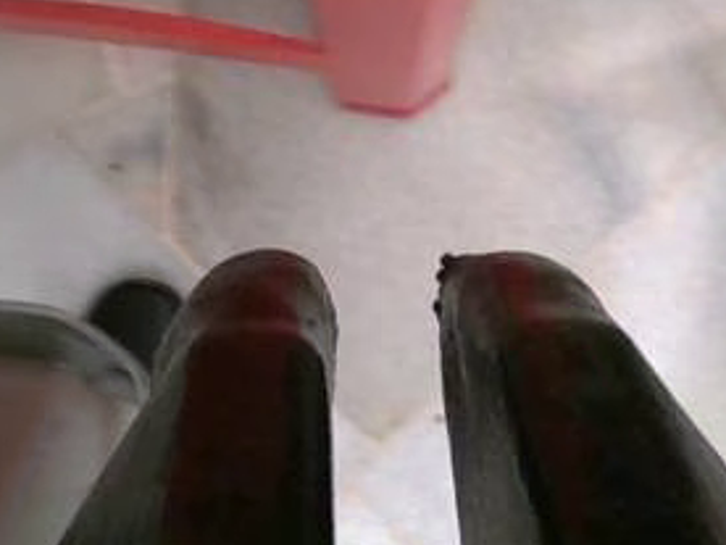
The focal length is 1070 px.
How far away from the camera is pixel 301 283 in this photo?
3.50 inches

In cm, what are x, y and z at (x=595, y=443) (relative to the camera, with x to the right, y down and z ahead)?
(1.4, 1.1, 6.7)

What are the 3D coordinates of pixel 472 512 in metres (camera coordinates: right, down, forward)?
(0.009, 0.019, 0.087)

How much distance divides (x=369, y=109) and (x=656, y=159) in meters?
0.175

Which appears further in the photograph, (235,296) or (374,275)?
(374,275)

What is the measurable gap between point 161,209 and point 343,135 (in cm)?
11.3

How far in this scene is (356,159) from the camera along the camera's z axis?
0.609 m

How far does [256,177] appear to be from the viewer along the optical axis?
1.987 feet

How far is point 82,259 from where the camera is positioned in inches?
23.76

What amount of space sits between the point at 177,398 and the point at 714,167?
0.601m

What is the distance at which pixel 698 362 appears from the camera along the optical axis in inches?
25.00

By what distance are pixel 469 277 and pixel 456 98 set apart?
1.731 feet

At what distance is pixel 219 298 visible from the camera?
0.081m

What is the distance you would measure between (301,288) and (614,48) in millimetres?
563

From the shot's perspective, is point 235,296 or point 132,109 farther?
point 132,109

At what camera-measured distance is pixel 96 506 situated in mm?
65

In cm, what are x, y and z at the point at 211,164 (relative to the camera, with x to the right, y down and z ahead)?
(-8.8, -6.2, 60.3)

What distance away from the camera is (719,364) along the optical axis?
0.636 meters

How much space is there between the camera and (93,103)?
1.953 ft

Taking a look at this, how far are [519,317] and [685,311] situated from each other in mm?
580
